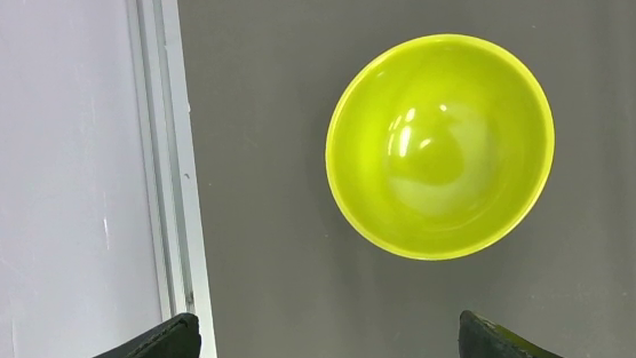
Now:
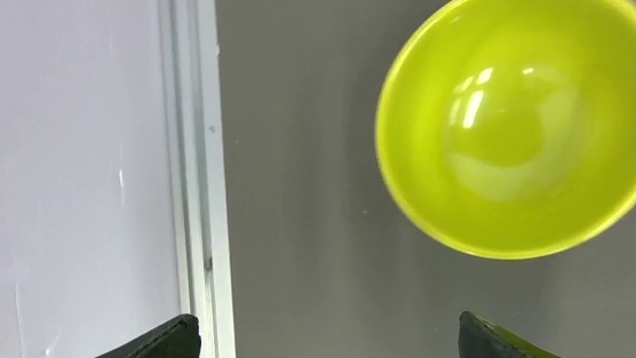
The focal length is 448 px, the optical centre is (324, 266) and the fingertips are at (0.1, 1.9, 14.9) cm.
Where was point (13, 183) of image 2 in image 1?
[8, 232]
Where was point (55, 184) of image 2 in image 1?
[46, 233]
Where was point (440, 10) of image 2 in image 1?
[366, 68]
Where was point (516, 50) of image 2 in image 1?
[431, 93]
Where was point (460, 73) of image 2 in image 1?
[391, 114]
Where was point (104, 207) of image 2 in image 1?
[91, 252]
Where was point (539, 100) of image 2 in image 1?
[455, 130]
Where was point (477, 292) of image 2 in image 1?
[430, 296]
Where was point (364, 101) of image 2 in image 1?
[317, 142]
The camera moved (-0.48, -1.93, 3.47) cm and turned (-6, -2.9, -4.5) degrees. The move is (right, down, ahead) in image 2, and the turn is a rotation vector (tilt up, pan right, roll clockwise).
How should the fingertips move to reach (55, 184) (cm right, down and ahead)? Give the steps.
Match in image 1: (46, 233)
Lens distortion: small
Without the rotation = (46, 233) rotated by (6, 2.9, 4.5) degrees = (78, 166)
Shift in x = 78 − 55 = 23 px
Pixels from centre = 78 − 324 = -246 px
Depth = (focal length × move right − pixels from centre × move ahead) / shift = (448 × (-0.48) − (-246) × 3.47) / 23 = (-215.04 − (-853.62)) / 23 = 638.58 / 23 = 27.8 cm
Right of the camera ≈ -16.9 cm
Down from the camera ≈ -5.1 cm
Offset = (right, down, depth) − fingertips = (-16.9, -5.1, 27.8) − (0.1, 1.9, 14.9) = (-17.0, -7.0, 12.9) cm
Would closing now pinch that exact spot? no
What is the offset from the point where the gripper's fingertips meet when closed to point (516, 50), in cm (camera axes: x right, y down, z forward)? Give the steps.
Match in image 1: (431, 93)
Lens distortion: small
Without the rotation = (431, 93) rotated by (6, 2.9, 4.5) degrees = (477, 44)
Shift in x = 477 − 516 = -39 px
Pixels from centre = 477 − 324 = 153 px
Depth = (focal length × move right − pixels from centre × move ahead) / shift = (448 × (-0.48) − 153 × 3.47) / (-39) = (-215.04 − 530.91) / (-39) = -745.95 / (-39) = 19.1 cm
Right of the camera = (x − centre x) × depth / focal length = (516 − 324) × 19.1 / 448 = 8.2 cm
Down from the camera = (y − centre y) × depth / focal length = (50 − 266) × 19.1 / 448 = -9.2 cm
Offset = (right, down, depth) − fingertips = (8.2, -9.2, 19.1) − (0.1, 1.9, 14.9) = (8.1, -11.1, 4.2) cm
Would closing now pinch that exact spot? no
